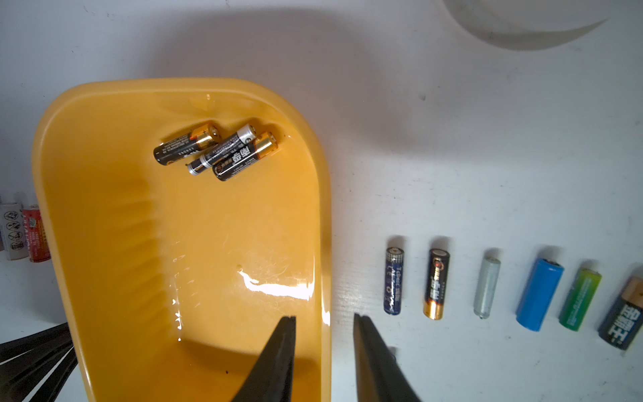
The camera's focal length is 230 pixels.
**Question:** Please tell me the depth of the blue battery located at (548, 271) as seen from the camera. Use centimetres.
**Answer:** Around 15.6 centimetres

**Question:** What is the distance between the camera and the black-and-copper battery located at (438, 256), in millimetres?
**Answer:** Around 163 millimetres

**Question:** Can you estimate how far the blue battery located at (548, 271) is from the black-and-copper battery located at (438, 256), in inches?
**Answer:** Around 2.9 inches

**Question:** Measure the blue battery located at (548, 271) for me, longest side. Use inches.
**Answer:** Around 2.0 inches

